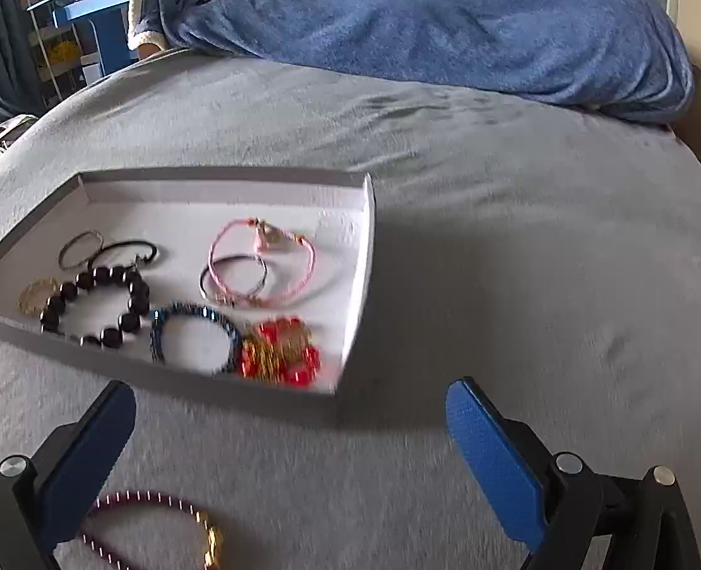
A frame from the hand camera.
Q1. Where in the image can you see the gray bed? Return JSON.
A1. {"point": [513, 255]}

